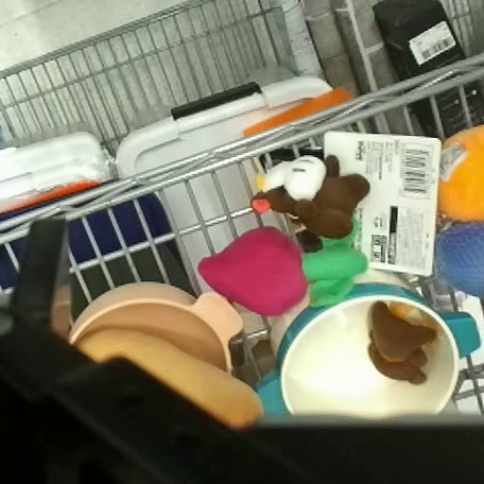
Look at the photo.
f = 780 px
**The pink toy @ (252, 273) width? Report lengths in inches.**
It measures about 2.5 in.

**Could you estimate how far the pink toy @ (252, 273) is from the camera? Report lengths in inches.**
Maybe 21.5 in.

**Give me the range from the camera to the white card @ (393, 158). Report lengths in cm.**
Estimated at 52.9 cm.

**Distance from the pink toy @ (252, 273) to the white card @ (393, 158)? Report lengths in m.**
Around 0.125 m, point to point.

